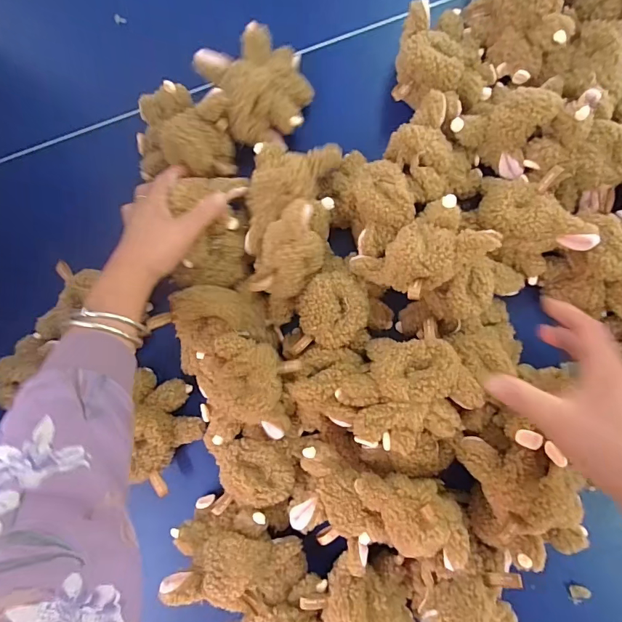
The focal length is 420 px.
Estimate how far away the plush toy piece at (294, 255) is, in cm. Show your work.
Edge pixels: (308, 200), (277, 298)
True span ≈ 10.3 cm
Apparent span = √((308 − 277)² + (298 − 200)²) = 103 px
Depth = focal length × true span ÷ apparent span = 420 × 10.3 ÷ 103 = 42.0 cm
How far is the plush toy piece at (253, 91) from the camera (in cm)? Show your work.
Edge pixels: (245, 26), (301, 125)
True span ≈ 13.0 cm
Apparent span = √((301 − 245)² + (125 − 26)²) = 114 px
Depth = focal length × true span ÷ apparent span = 420 × 13.0 ÷ 114 = 47.9 cm
